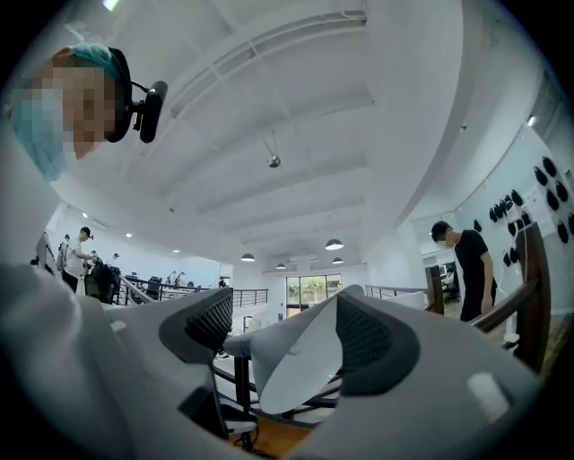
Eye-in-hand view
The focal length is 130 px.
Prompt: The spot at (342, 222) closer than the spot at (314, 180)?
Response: No

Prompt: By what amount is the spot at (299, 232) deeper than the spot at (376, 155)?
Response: 3.11 meters

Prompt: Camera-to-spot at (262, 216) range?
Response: 4.65 meters

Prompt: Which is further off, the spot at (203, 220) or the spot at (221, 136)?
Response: The spot at (203, 220)

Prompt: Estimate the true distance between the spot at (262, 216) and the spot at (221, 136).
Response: 2.90 meters

